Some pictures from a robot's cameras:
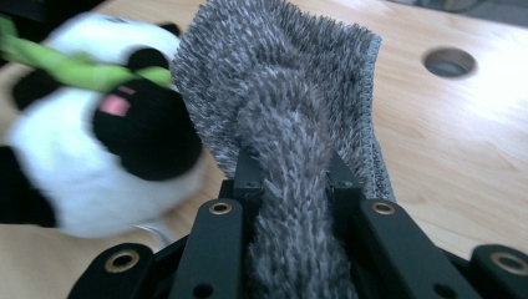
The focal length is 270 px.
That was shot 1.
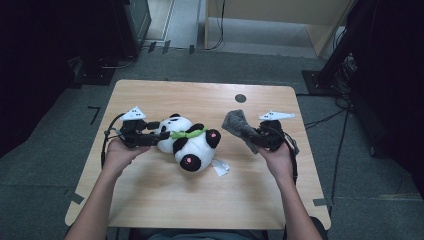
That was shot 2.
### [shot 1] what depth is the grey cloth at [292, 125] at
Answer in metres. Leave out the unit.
0.091

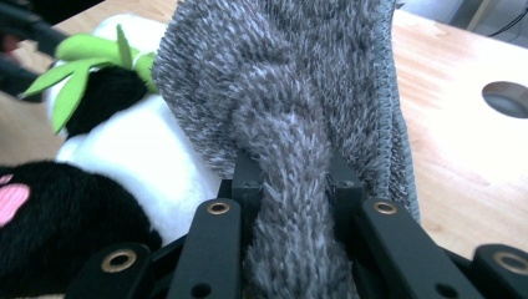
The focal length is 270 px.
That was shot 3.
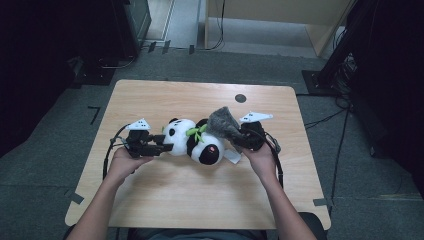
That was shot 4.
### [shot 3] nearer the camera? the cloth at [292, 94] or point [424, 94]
cloth at [292, 94]

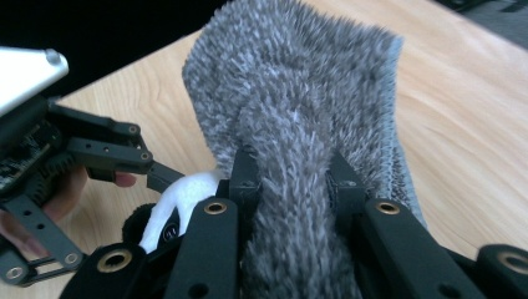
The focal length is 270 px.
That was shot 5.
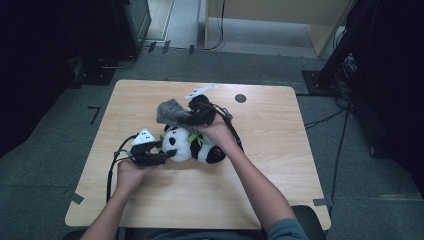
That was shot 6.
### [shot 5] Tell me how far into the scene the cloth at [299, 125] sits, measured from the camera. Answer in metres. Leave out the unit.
0.092

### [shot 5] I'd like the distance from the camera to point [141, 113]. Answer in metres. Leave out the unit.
0.321

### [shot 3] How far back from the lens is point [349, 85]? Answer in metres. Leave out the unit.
0.106

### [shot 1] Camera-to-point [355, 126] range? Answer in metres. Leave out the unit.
0.125

